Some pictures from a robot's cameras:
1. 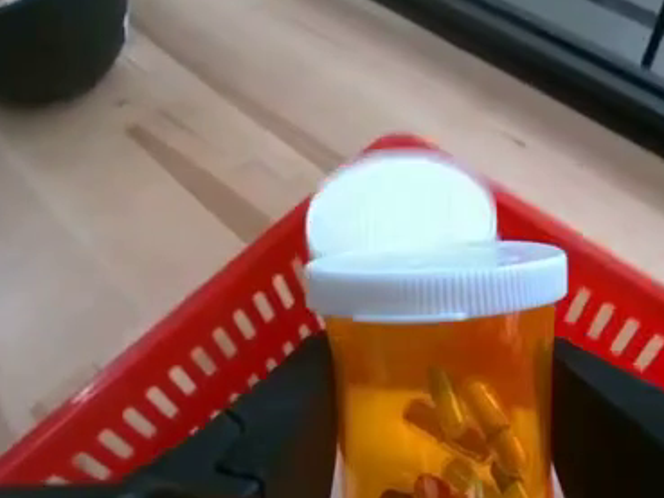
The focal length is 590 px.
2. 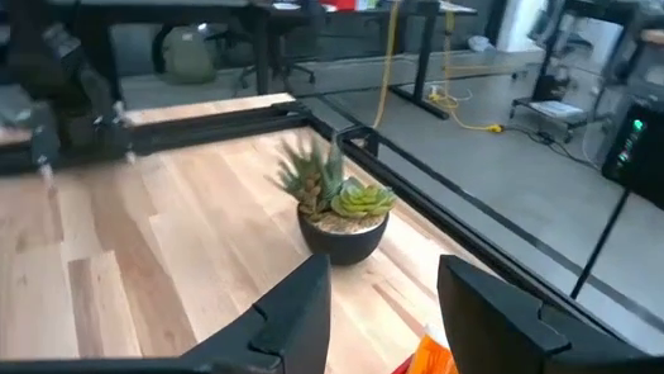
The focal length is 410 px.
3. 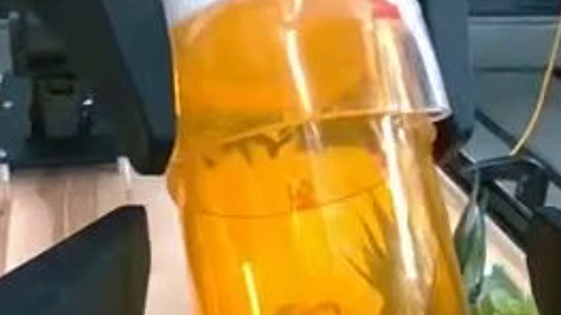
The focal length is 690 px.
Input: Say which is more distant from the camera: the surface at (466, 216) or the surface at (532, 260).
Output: surface at (466, 216)
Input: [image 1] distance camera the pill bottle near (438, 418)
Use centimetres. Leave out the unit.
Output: 8.6
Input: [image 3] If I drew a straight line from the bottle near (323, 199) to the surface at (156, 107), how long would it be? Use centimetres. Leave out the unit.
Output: 2.6
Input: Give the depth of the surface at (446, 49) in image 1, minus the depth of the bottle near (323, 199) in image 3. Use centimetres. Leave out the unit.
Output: 18.0
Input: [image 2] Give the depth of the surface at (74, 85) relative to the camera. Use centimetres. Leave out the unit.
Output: 55.5
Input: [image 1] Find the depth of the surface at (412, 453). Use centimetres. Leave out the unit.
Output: 8.8
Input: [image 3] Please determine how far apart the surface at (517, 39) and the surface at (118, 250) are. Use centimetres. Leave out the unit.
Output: 371.7
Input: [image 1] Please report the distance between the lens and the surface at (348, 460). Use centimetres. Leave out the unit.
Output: 9.4
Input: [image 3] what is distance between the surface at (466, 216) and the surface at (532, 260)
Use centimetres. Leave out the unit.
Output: 32.4
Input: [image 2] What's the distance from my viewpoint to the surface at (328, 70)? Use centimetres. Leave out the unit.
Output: 381.2
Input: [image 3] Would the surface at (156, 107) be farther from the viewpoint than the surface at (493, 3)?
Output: No.
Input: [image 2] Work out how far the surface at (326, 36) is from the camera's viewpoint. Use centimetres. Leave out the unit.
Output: 370.2
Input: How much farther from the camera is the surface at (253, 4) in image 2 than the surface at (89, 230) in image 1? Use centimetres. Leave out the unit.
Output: 203.0
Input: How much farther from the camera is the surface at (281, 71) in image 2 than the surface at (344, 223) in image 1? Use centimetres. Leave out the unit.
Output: 334.0
